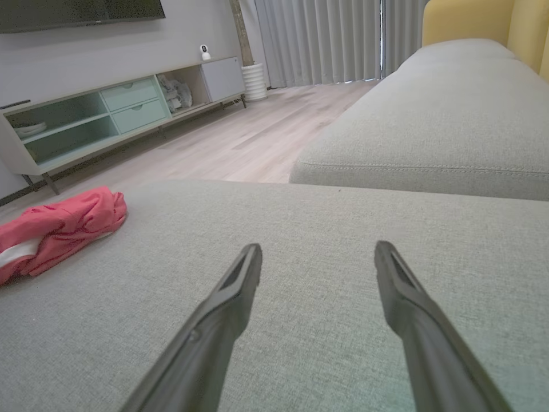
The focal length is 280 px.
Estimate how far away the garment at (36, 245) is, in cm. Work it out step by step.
Actual span ≈ 6.4 cm
Endpoints: (23, 212), (47, 269)
Apparent span = √((47 - 23)² + (269 - 212)²) = 62 px
Distance = focal length · actual span / apparent span = 280 · 6.4 / 62 = 28.9 cm
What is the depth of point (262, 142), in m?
1.859
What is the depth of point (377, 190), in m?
0.335
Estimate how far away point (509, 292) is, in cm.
16.7
